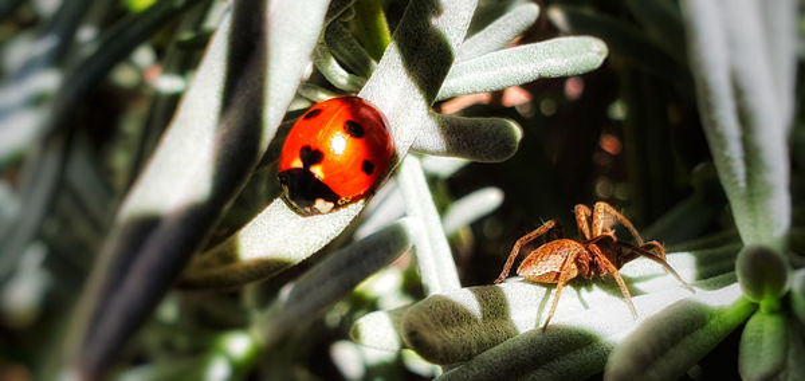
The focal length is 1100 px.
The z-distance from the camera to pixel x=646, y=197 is 8.5 cm.
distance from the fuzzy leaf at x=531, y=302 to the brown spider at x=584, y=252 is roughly 0.6 cm
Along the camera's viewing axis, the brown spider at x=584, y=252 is 6.5 cm out.
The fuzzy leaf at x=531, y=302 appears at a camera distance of 6.1 cm.
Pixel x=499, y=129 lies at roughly 6.3 cm from the camera.
